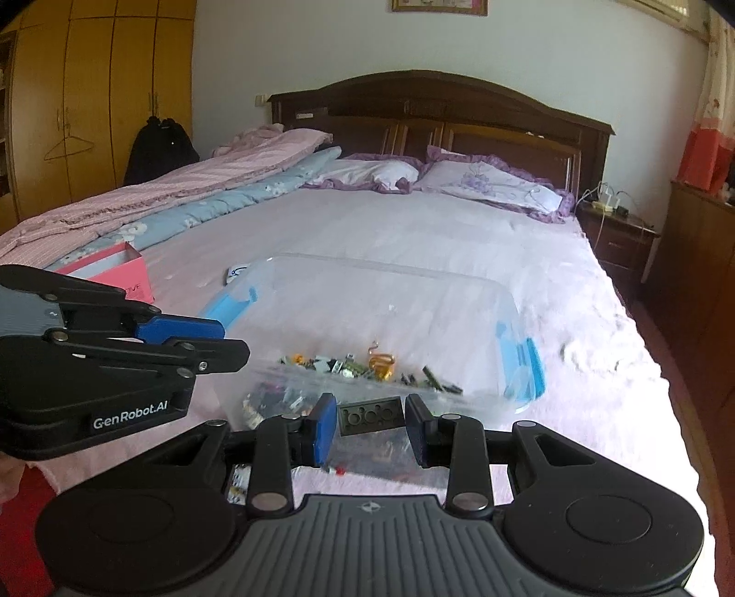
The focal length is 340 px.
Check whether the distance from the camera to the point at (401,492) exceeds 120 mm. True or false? True
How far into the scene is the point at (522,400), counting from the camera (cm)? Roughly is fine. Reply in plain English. Seen from the camera, the point at (522,400) lies at a depth of 21 cm.
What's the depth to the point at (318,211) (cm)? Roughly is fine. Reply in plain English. Measured from the camera, the point at (318,211) is 113 cm away.
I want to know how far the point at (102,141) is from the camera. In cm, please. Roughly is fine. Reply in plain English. The range from the camera to the point at (102,141) is 162 cm.
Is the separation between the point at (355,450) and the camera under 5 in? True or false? False
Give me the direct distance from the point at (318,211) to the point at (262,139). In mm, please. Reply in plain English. The segment joining the point at (318,211) and the point at (262,139) has a length of 1023 mm.
